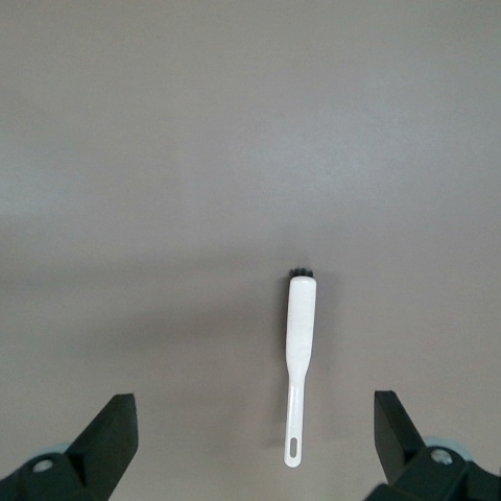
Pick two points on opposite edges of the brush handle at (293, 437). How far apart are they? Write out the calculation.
Physical size ≈ 12.6 cm
Edge pixels: (292, 467), (296, 382)
Apparent size = √((296 - 292)² + (467 - 382)²) = 85 px
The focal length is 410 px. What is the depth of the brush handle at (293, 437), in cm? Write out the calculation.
Distance = focal length · physical size / apparent size = 410 · 12.6 / 85 = 60.8 cm
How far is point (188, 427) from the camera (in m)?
0.661
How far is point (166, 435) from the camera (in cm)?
66.2
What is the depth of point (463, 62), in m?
0.589
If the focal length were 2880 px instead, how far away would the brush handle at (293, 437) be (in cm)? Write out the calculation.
Distance = focal length · physical size / apparent size = 2880 · 12.6 / 85 = 426.9 cm
